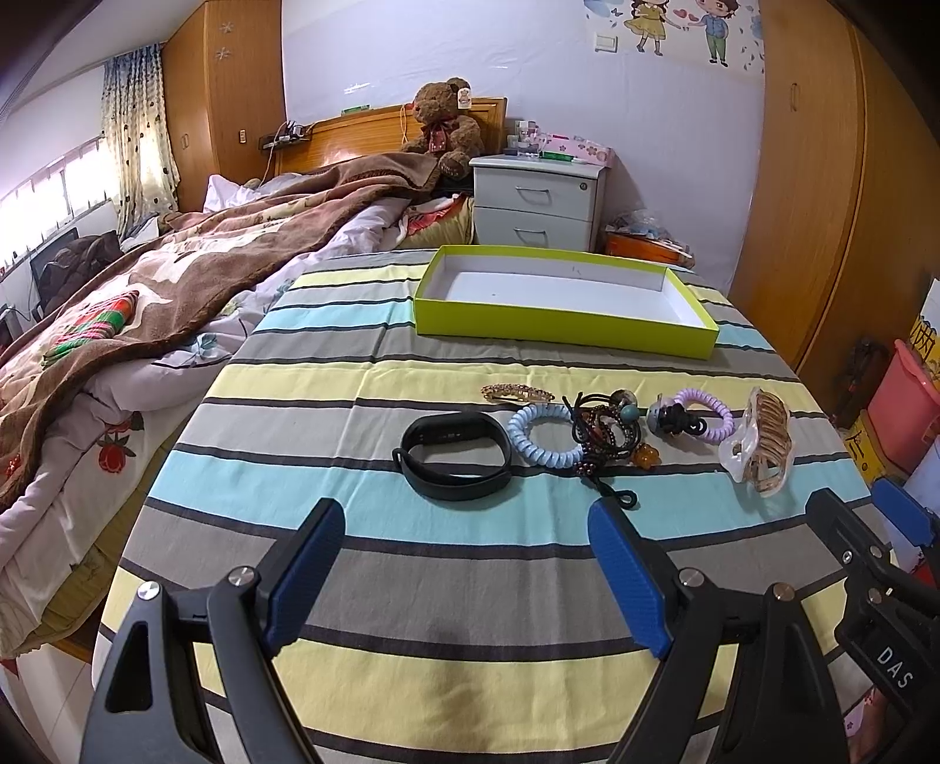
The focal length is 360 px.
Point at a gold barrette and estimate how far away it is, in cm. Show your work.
Position in the image: (517, 392)
Edge pixels: (481, 392), (552, 394)
Apparent size = √((552 - 481)² + (394 - 392)²) = 71 px
Actual size ≈ 4.9 cm
Depth = focal length × actual size / apparent size = 360 × 4.9 / 71 = 24.8 cm
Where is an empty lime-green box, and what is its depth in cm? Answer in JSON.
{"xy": [563, 328], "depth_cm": 28.5}
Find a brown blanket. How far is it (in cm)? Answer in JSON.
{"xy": [175, 282], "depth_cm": 62.6}
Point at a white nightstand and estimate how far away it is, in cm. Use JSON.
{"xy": [538, 196], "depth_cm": 94.8}
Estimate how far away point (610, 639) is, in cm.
12.8
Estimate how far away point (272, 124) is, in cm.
147.1
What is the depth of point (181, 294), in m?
0.534
